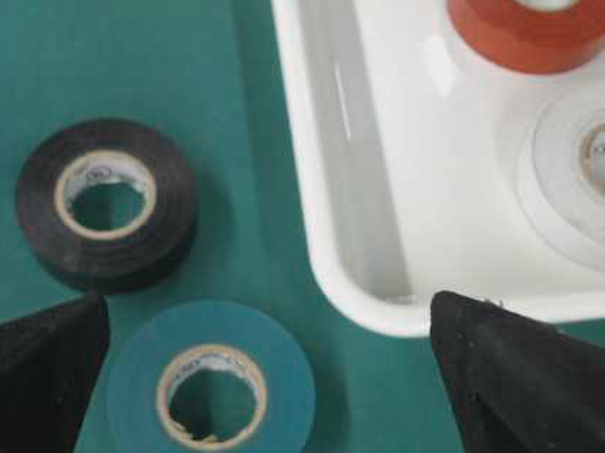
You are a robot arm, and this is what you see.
(1) So which is further, the black tape @ 49,235 or the spot at pixel 369,88? Reply in plain English.
Solution: Farther: the spot at pixel 369,88
(2) Give the depth of the teal tape @ 272,422 relative to the camera. Reply in plain English.
Solution: It's roughly 12.2 inches from the lens.
(3) Depth-wise, which is further back, the spot at pixel 187,52 or the spot at pixel 520,412? Reply in plain English.
Solution: That would be the spot at pixel 187,52.
(4) I need to know which is nearer the camera, the spot at pixel 340,143 or the spot at pixel 519,324. Reply in plain English.
Solution: Pretty sure it's the spot at pixel 519,324.
(5) Under 7 inches from the camera, the spot at pixel 512,196?
Solution: No
(6) distance from camera to the spot at pixel 584,158? Reply in plain English.
Solution: 14.3 inches, roughly.
(7) I want to know how far the teal tape @ 272,422 is from the black tape @ 49,235. Reply in plain English.
Solution: About 4.1 inches apart.
